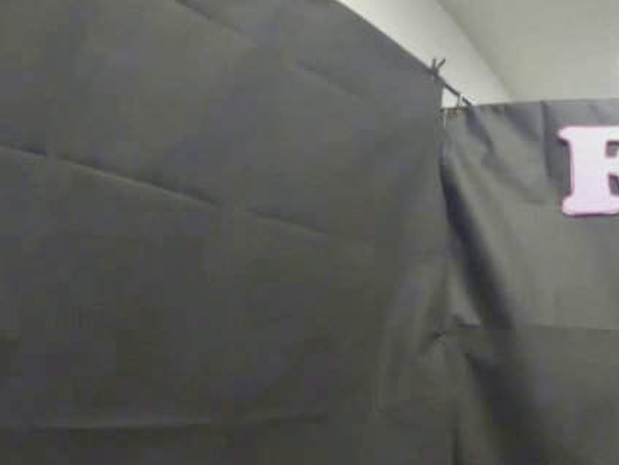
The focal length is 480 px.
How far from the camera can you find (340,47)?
1.29m

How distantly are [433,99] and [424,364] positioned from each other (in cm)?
104.1

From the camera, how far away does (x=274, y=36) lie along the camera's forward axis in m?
1.10

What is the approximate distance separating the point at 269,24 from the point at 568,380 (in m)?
1.30

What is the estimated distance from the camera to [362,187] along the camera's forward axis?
4.082 feet

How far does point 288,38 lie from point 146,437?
3.430 ft

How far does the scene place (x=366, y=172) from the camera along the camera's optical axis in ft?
4.16

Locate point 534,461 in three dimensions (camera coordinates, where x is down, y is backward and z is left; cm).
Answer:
(69.3, -100.2, -55.1)

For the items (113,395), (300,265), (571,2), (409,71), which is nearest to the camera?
(113,395)

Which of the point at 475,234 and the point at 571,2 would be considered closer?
the point at 475,234

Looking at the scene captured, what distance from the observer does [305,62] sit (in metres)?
1.18

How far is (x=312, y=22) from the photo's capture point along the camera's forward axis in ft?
4.00

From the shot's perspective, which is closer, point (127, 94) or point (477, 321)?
point (127, 94)

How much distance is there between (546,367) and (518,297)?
23.2cm

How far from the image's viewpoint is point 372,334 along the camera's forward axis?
1142 mm

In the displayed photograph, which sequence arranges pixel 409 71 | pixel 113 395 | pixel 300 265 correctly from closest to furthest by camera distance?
1. pixel 113 395
2. pixel 300 265
3. pixel 409 71

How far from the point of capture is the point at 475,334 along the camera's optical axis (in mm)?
1197

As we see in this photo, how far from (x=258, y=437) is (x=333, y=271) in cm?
46.2

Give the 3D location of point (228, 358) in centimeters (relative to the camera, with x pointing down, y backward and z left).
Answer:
(26.2, -88.0, 16.8)

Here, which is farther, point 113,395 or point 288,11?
point 288,11

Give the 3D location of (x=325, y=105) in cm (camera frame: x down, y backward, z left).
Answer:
(-37.6, -121.2, -2.3)

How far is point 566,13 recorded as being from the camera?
8.547 ft

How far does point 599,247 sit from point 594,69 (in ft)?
9.29
